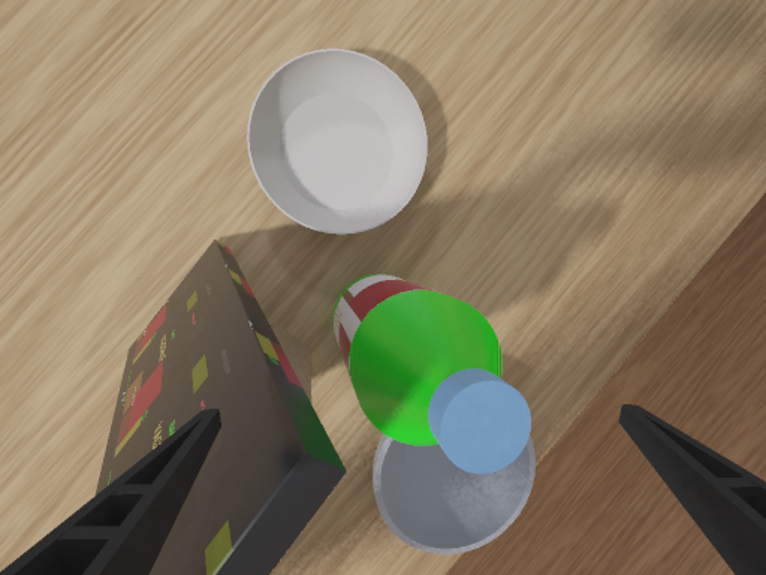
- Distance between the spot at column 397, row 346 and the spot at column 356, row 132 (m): 0.195 m
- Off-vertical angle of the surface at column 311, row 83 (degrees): 42°
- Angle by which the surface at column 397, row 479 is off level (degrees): 46°
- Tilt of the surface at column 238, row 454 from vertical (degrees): 18°
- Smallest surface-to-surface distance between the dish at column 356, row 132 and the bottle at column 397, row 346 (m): 0.032 m
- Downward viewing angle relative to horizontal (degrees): 78°
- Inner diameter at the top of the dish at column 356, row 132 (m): 0.115 m
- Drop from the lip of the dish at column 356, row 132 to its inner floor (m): 0.028 m
